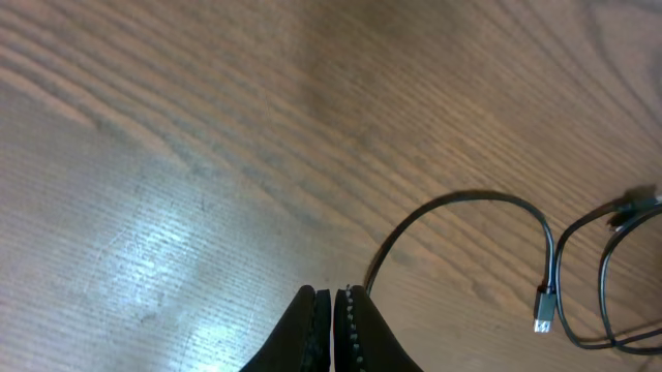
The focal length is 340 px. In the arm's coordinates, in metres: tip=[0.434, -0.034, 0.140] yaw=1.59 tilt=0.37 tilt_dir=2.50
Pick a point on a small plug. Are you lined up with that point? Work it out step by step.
Small plug: at (545, 298)
Spot straight below the gripper: (283, 199)
Gap right in the image ~ 0.232 m
Gap up in the image ~ -0.097 m
Image right, in the arm's axes = (cos(yaw), sin(yaw)) = (cos(1.59), sin(1.59)) = (-0.019, 1.000)
Image up, in the arm's axes = (-sin(yaw), cos(yaw)) = (-1.000, -0.019)
Move = gap right * image right + gap up * image up = 0.232 * (-0.019, 1.000) + (-0.097) * (-1.000, -0.019) = (0.093, 0.234) m
Goal = tip + move = (0.434, -0.034) + (0.093, 0.234) = (0.527, 0.200) m
Distance to move = sqrt(0.093**2 + 0.234**2) = 0.252 m
Lined up (within 0.02 m)? 0.252 >= 0.02, so no
